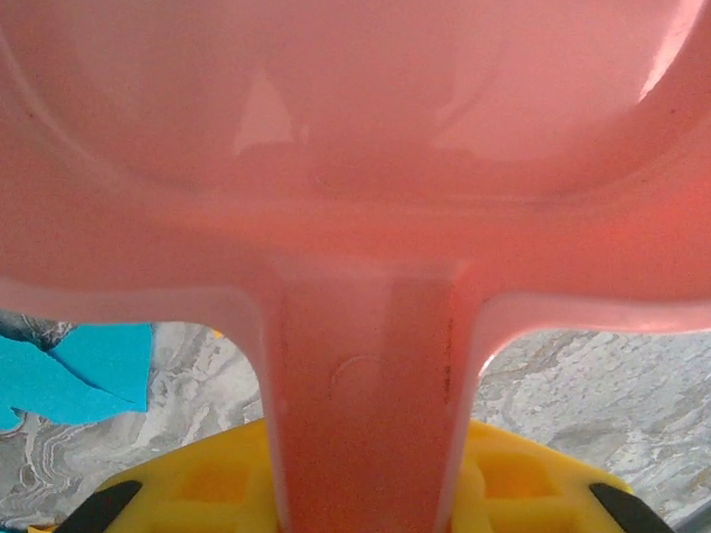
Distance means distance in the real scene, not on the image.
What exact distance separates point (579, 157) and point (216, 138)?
0.202 ft

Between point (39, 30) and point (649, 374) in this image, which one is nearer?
point (39, 30)

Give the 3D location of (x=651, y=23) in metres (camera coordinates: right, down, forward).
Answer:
(0.048, -0.039, 0.073)

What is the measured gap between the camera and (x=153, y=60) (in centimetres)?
7.5

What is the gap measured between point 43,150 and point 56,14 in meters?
0.022

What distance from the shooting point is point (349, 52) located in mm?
74

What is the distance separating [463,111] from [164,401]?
0.131m

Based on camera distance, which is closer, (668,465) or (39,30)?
(39,30)

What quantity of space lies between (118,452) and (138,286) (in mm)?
147

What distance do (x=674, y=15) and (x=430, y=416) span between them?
0.241 ft

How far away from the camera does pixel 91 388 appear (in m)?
0.142

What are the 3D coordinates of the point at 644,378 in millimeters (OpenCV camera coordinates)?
(93, 36, 146)

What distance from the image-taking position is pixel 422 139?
0.078m

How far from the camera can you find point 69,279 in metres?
0.054

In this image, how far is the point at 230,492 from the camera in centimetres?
7.0

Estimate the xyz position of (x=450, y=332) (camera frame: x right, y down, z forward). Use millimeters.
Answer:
(11, 8, 55)

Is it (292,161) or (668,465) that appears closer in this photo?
(292,161)

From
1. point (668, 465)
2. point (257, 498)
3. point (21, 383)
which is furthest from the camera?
point (668, 465)

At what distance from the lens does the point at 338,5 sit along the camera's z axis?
72 mm

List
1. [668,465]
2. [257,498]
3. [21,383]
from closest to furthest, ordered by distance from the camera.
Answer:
[257,498] < [21,383] < [668,465]

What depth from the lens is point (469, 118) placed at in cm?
7.7

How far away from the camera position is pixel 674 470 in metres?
0.178

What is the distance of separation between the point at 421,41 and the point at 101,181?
0.057 meters
